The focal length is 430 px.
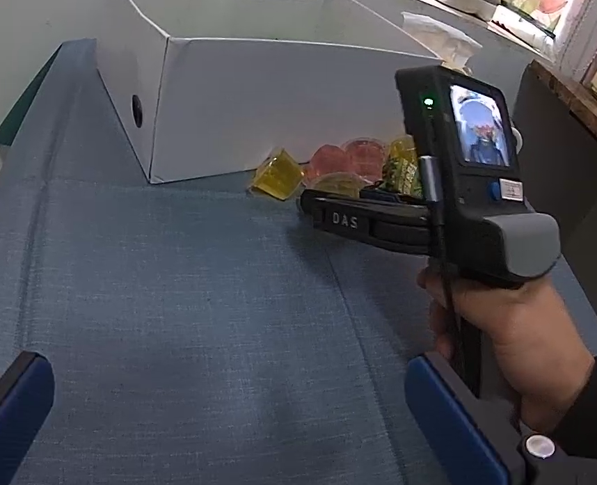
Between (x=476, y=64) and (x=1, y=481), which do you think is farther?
(x=476, y=64)

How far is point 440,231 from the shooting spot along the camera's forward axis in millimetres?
208

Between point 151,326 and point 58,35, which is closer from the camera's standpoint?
point 151,326

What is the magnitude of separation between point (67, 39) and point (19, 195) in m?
0.41

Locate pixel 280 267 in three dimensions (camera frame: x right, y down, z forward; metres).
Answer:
(-0.012, 0.017, 0.297)

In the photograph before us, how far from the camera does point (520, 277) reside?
187 mm

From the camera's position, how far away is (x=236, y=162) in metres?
0.34

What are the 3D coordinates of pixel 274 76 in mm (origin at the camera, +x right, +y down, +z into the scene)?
(-15, -121, 295)

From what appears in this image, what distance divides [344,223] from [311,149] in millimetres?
152

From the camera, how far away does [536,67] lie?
73.6 centimetres

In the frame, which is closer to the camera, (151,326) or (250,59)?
(151,326)

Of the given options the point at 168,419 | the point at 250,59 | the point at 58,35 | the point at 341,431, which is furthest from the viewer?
the point at 58,35

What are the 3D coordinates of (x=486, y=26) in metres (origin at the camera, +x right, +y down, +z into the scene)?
(0.387, -0.416, 0.713)

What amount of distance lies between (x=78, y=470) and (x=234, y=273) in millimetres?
159

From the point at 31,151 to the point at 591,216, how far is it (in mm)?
1553

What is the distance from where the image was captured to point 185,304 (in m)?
0.25

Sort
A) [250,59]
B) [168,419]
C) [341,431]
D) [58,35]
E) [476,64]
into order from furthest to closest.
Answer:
[476,64] → [58,35] → [250,59] → [341,431] → [168,419]

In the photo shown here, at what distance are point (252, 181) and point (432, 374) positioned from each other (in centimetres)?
25.4

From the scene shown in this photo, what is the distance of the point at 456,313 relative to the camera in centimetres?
21.8

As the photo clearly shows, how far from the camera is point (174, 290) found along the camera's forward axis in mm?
256

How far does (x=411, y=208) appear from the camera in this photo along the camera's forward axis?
0.22 m

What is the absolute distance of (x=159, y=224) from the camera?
0.944 feet

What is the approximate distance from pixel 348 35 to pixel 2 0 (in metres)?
0.51
